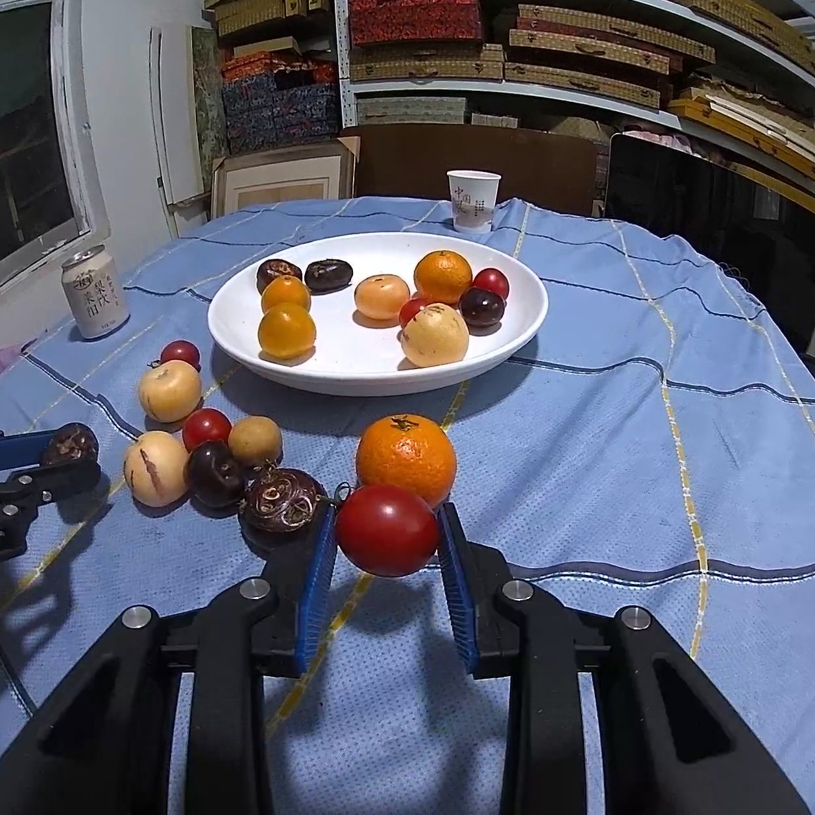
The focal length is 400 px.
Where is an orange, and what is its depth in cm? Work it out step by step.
Position in the image: (405, 450)
Opposite edges: (360, 440), (455, 470)
Span in the image = sqrt((455 - 360)^2 + (470 - 440)^2) = 100 px
Actual span ≈ 4.3 cm
Distance from the camera = focal length * actual span / span in the image = 400 * 4.3 / 100 = 17.2 cm
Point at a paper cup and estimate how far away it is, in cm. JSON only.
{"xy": [474, 189], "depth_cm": 45.3}
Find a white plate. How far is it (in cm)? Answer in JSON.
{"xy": [354, 359], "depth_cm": 26.4}
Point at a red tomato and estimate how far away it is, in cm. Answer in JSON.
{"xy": [387, 529], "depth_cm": 10.8}
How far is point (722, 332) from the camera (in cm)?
29.3
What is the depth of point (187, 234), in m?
0.56
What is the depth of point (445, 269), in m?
0.29
